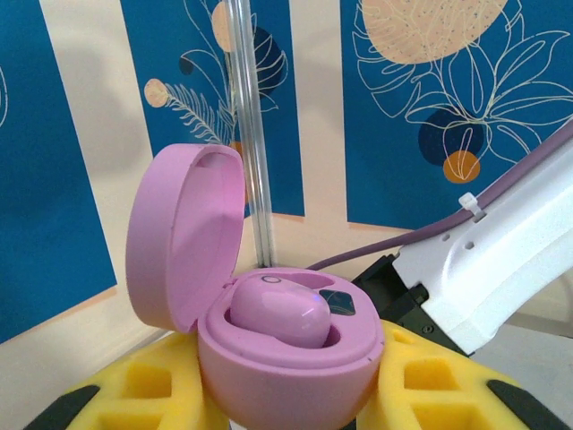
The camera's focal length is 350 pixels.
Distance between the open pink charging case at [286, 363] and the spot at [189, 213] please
4 centimetres.
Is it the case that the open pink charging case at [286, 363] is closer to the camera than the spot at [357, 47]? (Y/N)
Y.
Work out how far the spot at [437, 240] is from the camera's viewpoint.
21 centimetres.
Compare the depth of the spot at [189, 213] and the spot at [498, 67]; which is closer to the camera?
The spot at [189, 213].
